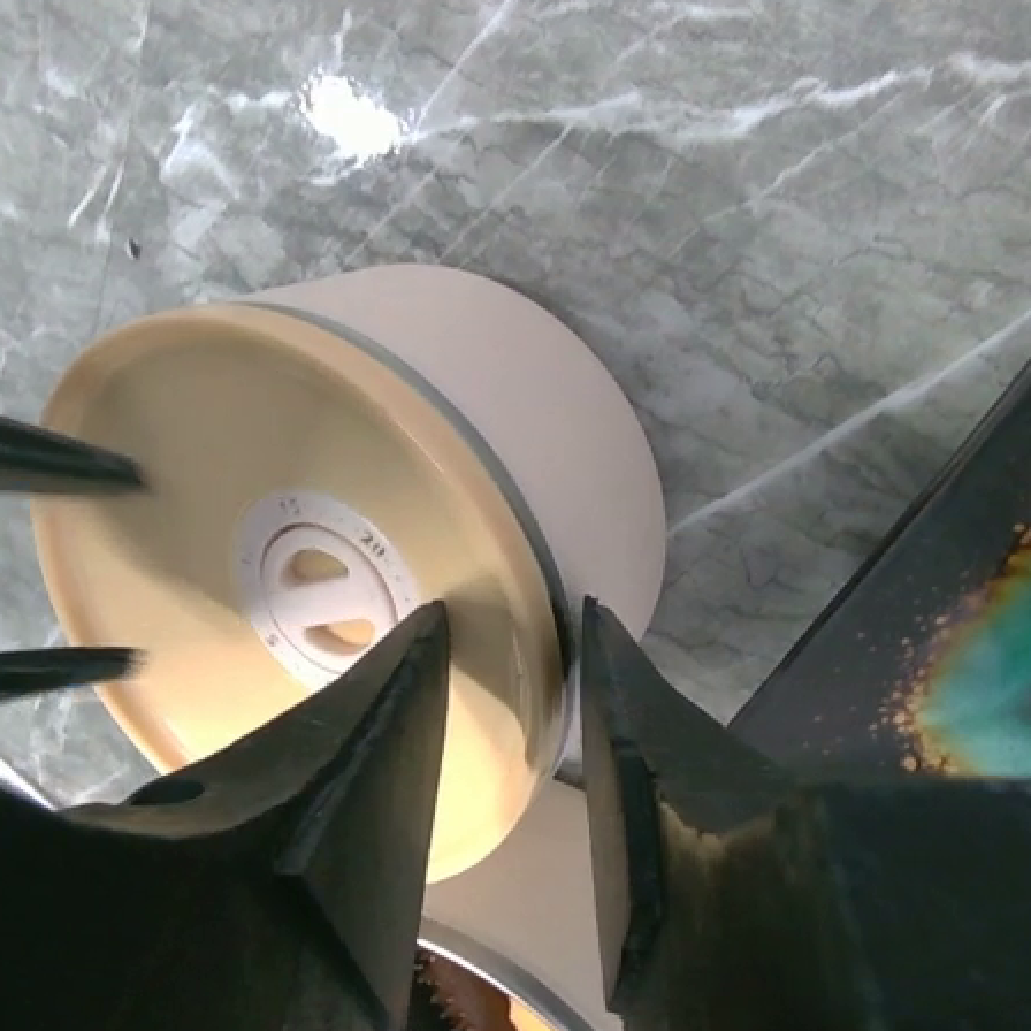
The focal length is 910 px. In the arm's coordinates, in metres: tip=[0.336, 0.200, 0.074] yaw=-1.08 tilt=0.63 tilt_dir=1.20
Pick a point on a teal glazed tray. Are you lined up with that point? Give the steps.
Teal glazed tray: at (979, 650)
Spot straight below the gripper: (512, 624)
Error right in the image ≈ 0.071 m
Error up in the image ≈ -0.012 m
Image right, in the arm's axes = (cos(yaw), sin(yaw)) = (cos(-1.08), sin(-1.08)) = (0.471, -0.882)
Image up, in the arm's axes = (-sin(yaw), cos(yaw)) = (0.882, 0.471)
Move = error right × image right + error up × image up = 0.071 × (0.471, -0.882) + (-0.012) × (0.882, 0.471) = (0.023, -0.068) m
Goal = tip + move = (0.336, 0.200) + (0.023, -0.068) = (0.359, 0.132) m
Distance to move = √(0.023² + (-0.068)²) = 0.072 m
Lined up (within 0.02 m)? 0.072 ≥ 0.02, so no
